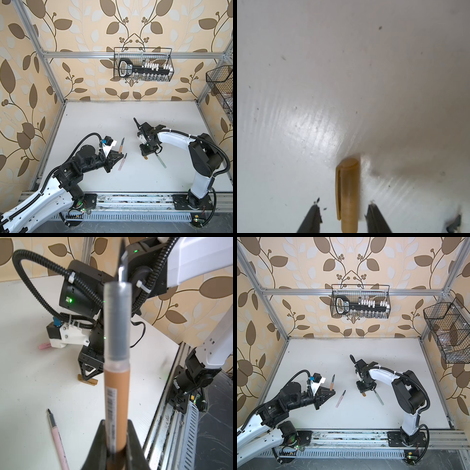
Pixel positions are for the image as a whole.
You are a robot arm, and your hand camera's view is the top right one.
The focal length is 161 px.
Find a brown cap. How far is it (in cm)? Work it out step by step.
Position in the image: (348, 182)
Endpoints: (335, 196), (360, 196)
Apparent span = 360 - 335 = 25 px
True span ≈ 1.8 cm
Distance from the camera = focal length × true span / apparent span = 161 × 1.8 / 25 = 11.6 cm
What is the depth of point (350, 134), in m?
0.106
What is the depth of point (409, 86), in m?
0.090
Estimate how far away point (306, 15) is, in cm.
8.6
